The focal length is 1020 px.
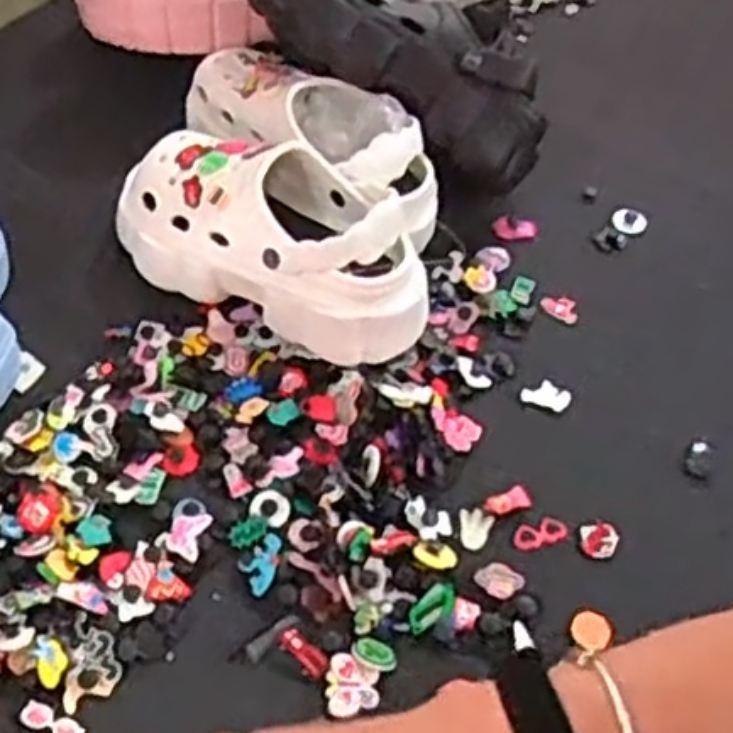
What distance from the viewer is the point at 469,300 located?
802 millimetres

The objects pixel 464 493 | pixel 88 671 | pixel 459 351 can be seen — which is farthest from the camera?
pixel 459 351

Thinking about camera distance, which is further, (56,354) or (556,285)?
(556,285)

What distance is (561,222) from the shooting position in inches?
33.63

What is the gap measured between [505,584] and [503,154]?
0.347m

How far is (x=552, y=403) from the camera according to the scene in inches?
29.56

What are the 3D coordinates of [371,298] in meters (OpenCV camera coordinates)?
(0.003, -0.047, 0.700)

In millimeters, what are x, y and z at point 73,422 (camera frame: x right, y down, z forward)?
(-205, 39, 709)

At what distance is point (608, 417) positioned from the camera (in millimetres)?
757

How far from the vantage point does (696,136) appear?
94.4 centimetres

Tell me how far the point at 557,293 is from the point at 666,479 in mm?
170

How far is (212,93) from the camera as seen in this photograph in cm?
84.9

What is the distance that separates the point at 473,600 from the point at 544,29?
2.129ft

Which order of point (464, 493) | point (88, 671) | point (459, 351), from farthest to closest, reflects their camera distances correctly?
1. point (459, 351)
2. point (464, 493)
3. point (88, 671)

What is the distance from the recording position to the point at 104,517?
26.13 inches

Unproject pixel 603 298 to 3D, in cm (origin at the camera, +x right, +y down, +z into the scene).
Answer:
(18.9, -5.6, 83.7)

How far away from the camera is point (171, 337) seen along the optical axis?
30.03 inches

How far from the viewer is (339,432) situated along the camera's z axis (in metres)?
0.714

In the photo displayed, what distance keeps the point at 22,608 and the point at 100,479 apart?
98mm

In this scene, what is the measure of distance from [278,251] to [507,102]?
24.1 centimetres

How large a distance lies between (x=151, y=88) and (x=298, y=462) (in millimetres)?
418

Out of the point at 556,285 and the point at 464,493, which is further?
the point at 556,285
